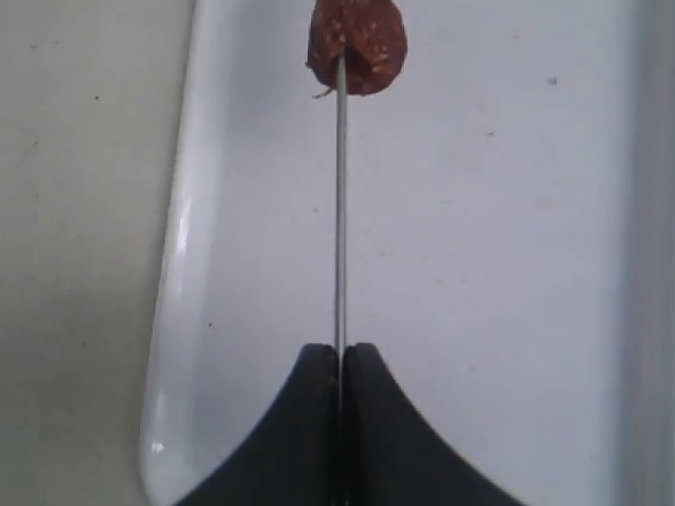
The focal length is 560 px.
**Question:** Depth reading at pixel (660, 173)? Answer in a sentence.
**Answer:** The camera sees pixel (660, 173) at a depth of 0.159 m.

**Question:** Depth reading at pixel (423, 360)? Answer in a sentence.
**Answer:** The camera sees pixel (423, 360) at a depth of 0.191 m.

**Question:** Depth reading at pixel (600, 498)? Answer in a sentence.
**Answer:** The camera sees pixel (600, 498) at a depth of 0.162 m.

**Question:** Depth reading at pixel (584, 124)? Answer in a sentence.
**Answer:** The camera sees pixel (584, 124) at a depth of 0.173 m.

